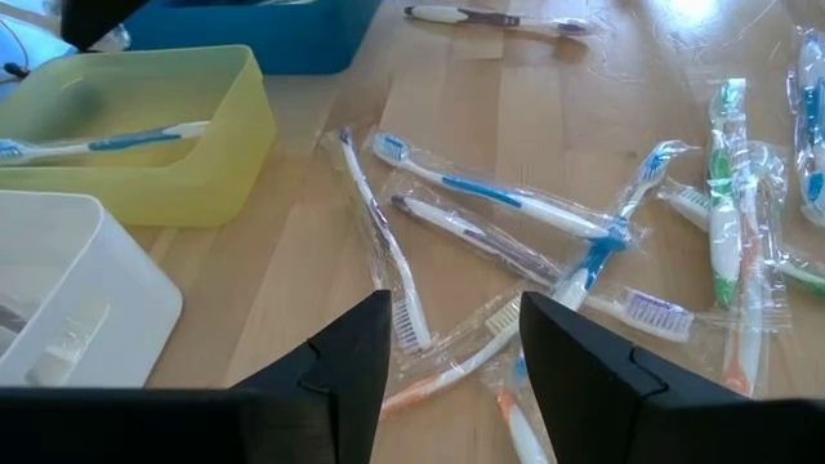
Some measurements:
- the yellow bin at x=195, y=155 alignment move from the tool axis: 14.1cm left; 1.7cm up
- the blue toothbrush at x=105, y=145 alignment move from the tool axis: 23.7cm left; 1.5cm up
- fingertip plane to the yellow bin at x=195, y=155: 14.9cm
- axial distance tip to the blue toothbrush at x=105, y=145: 20.7cm
